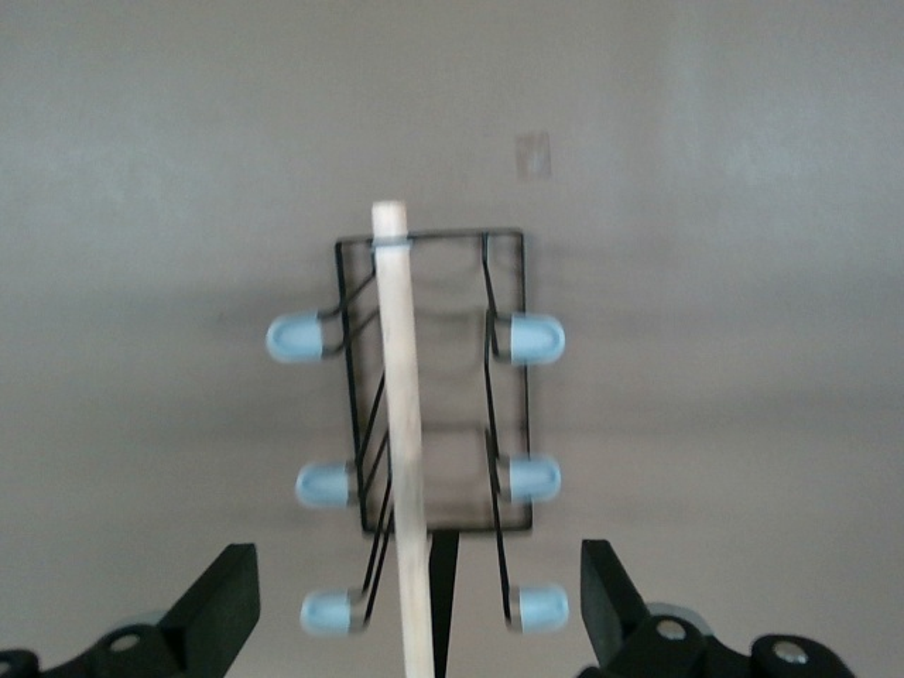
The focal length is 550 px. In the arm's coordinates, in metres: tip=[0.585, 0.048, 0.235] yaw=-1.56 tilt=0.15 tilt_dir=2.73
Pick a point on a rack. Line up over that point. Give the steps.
Rack: at (431, 382)
Where the gripper would land: (462, 358)
Gap right in the picture ≈ -0.023 m
Gap up in the picture ≈ -0.018 m
Picture right, in the arm's axes = (cos(yaw), sin(yaw)) = (cos(-1.56), sin(-1.56)) = (0.011, -1.000)
Picture up, in the arm's axes = (-sin(yaw), cos(yaw)) = (1.000, 0.011)
Move = gap right × picture right + gap up × picture up = -0.023 × (0.011, -1.000) + (-0.018) × (1.000, 0.011) = (-0.018, 0.023) m
Goal = tip + move = (0.585, 0.048) + (-0.018, 0.023) = (0.567, 0.071) m
Distance to move = √((-0.018)² + 0.023²) = 0.029 m
Lined up before moving (within 0.02 m)? 0.029 ≥ 0.02, so no
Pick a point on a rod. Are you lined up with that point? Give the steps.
Rod: at (403, 451)
Where the gripper would land: (462, 358)
Gap right in the picture ≈ -0.015 m
Gap up in the picture ≈ 0.006 m (measured parallel to the ground, though from here the point appears below the landing spot)
Picture right, in the arm's axes = (cos(yaw), sin(yaw)) = (cos(-1.56), sin(-1.56)) = (0.011, -1.000)
Picture up, in the arm's axes = (-sin(yaw), cos(yaw)) = (1.000, 0.011)
Move = gap right × picture right + gap up × picture up = -0.015 × (0.011, -1.000) + 0.006 × (1.000, 0.011) = (0.006, 0.015) m
Goal = tip + move = (0.585, 0.048) + (0.006, 0.015) = (0.591, 0.063) m
Distance to move = √(0.006² + 0.015²) = 0.016 m
Lined up (within 0.02 m)? 0.016 < 0.02, so yes
